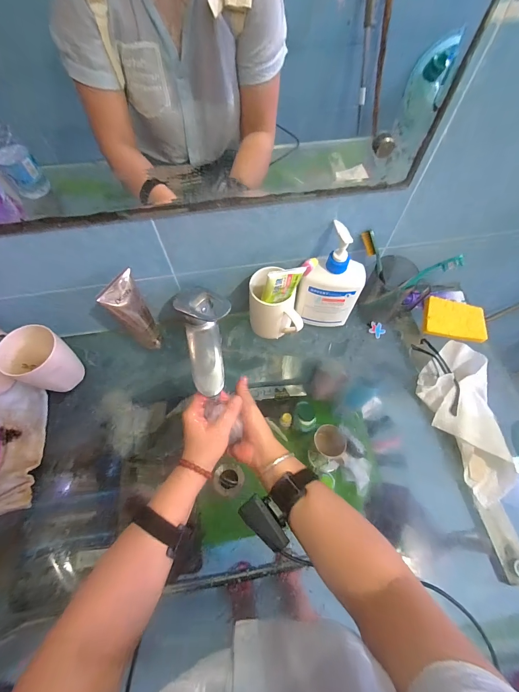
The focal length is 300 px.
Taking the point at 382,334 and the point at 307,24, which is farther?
the point at 307,24

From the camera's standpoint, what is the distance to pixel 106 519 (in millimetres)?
580

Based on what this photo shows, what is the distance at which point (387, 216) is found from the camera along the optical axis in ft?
1.366

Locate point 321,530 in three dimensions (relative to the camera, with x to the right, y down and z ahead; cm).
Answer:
(7.4, 22.0, 35.3)

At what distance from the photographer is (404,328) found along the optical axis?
1.877 ft

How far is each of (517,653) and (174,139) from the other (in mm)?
1123

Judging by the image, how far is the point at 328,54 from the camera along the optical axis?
1.424 meters

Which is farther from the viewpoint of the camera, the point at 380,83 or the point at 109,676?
the point at 380,83

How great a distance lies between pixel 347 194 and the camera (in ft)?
1.205

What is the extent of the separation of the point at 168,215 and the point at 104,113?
18.85 inches

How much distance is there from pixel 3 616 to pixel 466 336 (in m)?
0.883

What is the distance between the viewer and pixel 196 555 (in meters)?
0.717

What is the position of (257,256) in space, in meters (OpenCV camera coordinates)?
(-0.003, -0.132, 0.438)

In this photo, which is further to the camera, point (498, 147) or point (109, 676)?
point (498, 147)

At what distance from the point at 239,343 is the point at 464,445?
0.383 metres

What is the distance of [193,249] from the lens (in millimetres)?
408

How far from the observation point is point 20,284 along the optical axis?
43.4 centimetres

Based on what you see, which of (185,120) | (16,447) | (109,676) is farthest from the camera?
(185,120)

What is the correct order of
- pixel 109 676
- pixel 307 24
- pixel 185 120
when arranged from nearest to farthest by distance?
pixel 109 676 < pixel 185 120 < pixel 307 24

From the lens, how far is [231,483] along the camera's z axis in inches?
22.31

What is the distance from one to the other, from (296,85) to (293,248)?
1.610m

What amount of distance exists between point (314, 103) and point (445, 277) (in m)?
1.487

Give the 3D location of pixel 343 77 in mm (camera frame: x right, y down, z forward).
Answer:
(422, -1348, 1485)
